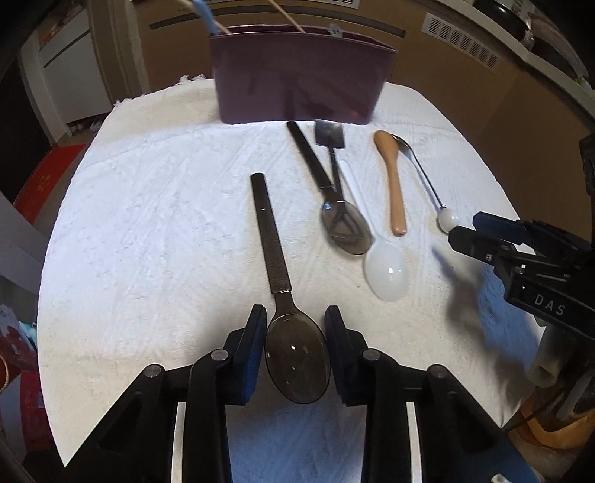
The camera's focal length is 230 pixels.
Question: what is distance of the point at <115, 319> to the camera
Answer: 11.8 cm

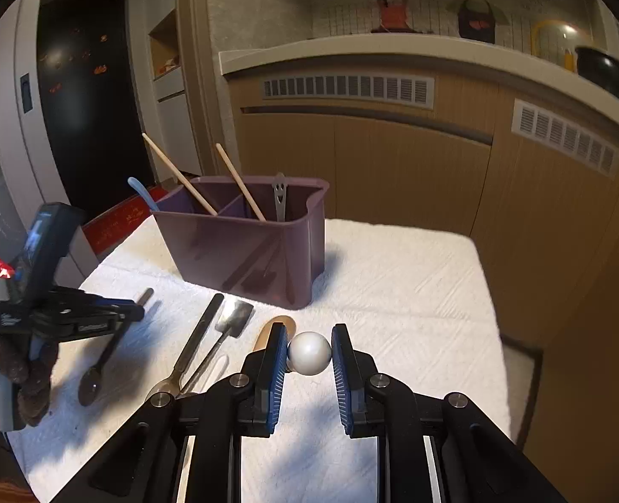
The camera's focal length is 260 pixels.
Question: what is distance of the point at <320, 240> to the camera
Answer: 27.1 cm

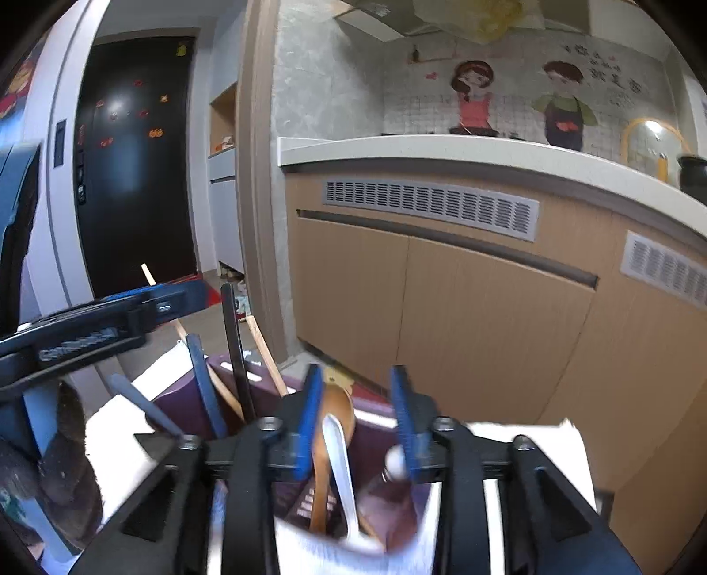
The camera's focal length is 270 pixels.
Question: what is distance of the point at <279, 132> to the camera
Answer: 78.7 cm

